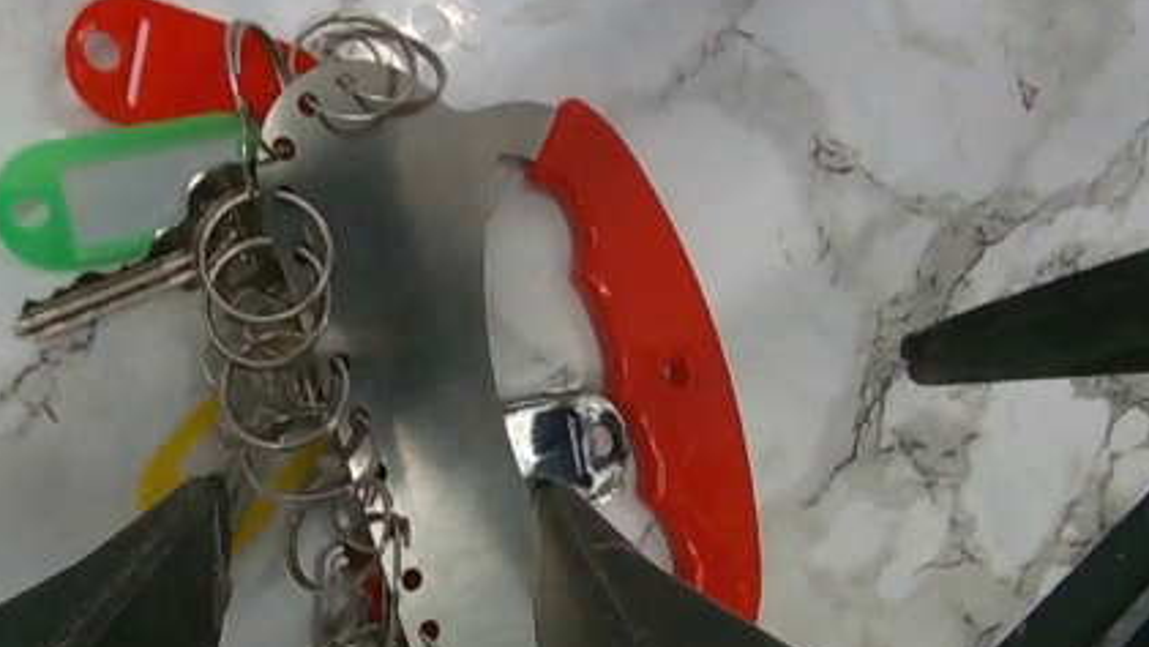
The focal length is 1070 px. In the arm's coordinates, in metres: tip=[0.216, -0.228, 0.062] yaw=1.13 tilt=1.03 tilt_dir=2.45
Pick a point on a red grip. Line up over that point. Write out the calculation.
Red grip: pixel (672, 391)
Spot straight below the gripper: (290, 501)
Error right in the picture ≈ 0.079 m
Error up in the picture ≈ 0.022 m
Picture right, in the arm's axes = (cos(yaw), sin(yaw)) = (cos(1.13), sin(1.13)) = (0.427, 0.904)
Picture up, in the arm's axes = (-sin(yaw), cos(yaw)) = (-0.904, 0.427)
Move = error right × picture right + error up × picture up = 0.079 × (0.427, 0.904) + 0.022 × (-0.904, 0.427) = (0.014, 0.081) m
Target = tip + move = (0.216, -0.228) + (0.014, 0.081) = (0.230, -0.147) m
Distance to move = √(0.014² + 0.081²) = 0.082 m
Lined up already (within 0.02 m)? 0.082 ≥ 0.02, so no
